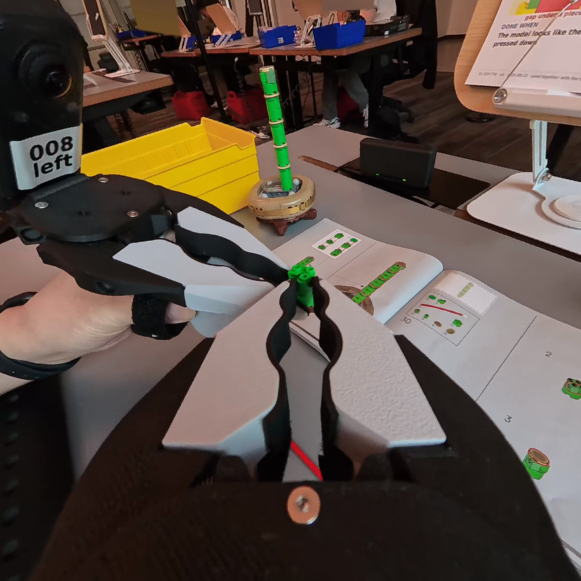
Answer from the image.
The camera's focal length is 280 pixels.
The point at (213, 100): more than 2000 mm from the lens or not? yep
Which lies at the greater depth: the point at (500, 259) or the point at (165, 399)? the point at (500, 259)
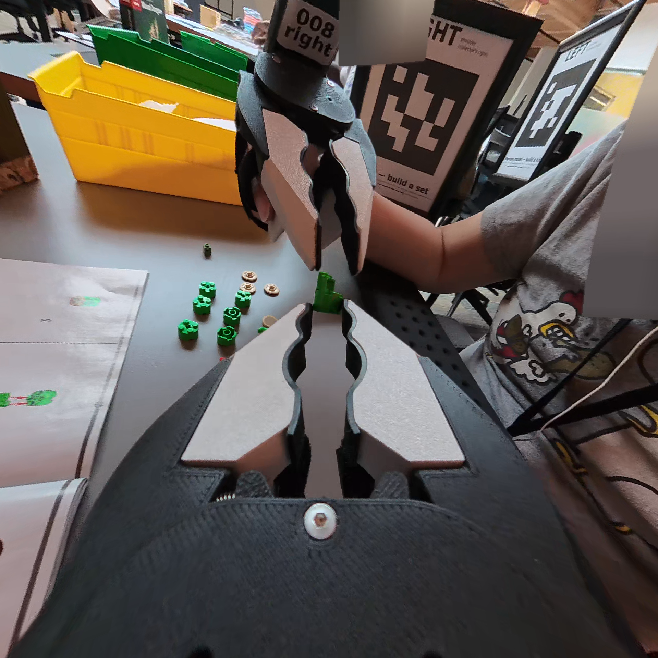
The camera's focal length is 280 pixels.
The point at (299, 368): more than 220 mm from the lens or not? nope
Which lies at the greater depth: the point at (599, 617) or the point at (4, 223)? the point at (4, 223)
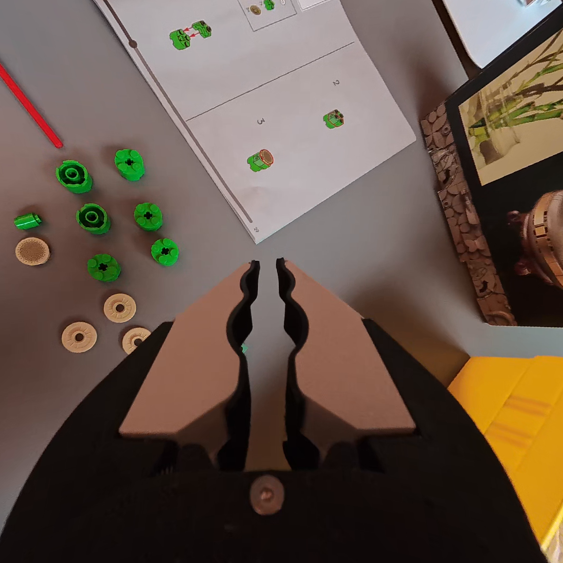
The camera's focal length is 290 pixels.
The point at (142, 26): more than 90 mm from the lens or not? yep
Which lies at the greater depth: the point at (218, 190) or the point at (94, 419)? the point at (218, 190)
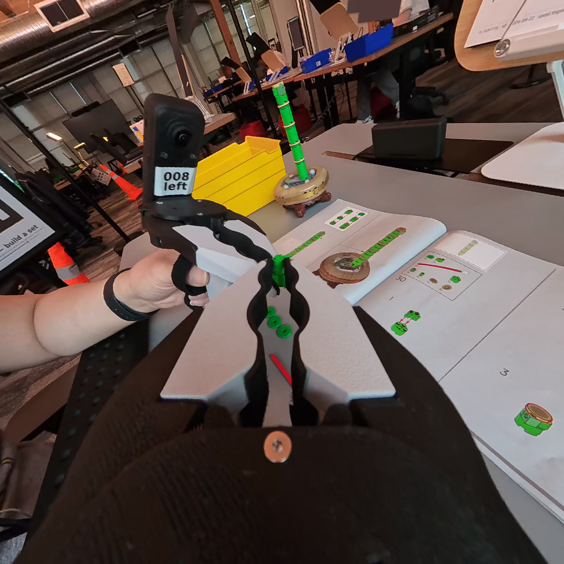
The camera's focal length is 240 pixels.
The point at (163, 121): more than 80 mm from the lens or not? yep
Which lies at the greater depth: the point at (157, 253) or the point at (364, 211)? the point at (364, 211)
